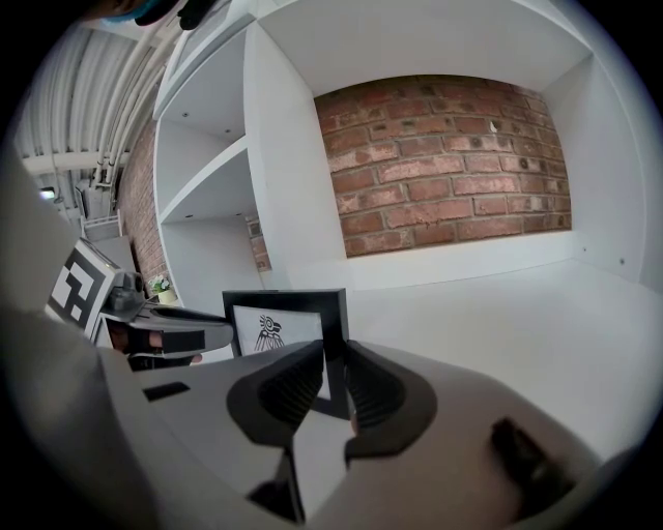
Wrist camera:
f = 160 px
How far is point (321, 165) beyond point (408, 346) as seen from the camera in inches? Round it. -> The gap is 4 inches.
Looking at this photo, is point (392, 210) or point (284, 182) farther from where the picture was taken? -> Point (392, 210) lies farther out.
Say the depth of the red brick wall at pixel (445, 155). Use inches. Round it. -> 12 inches, roughly.
